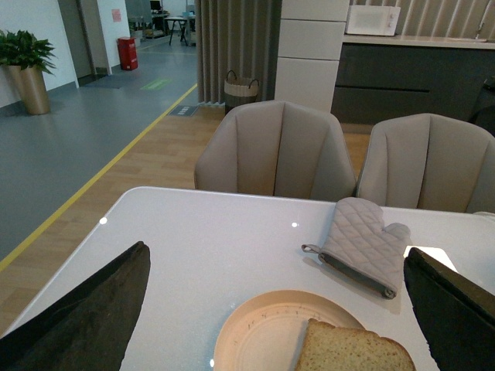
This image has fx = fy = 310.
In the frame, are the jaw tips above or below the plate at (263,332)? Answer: Above.
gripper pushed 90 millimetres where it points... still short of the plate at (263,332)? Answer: Yes.
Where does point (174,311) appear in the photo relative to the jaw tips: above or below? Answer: Below.
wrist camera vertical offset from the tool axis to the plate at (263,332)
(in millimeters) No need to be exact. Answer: Down by 341 millimetres.
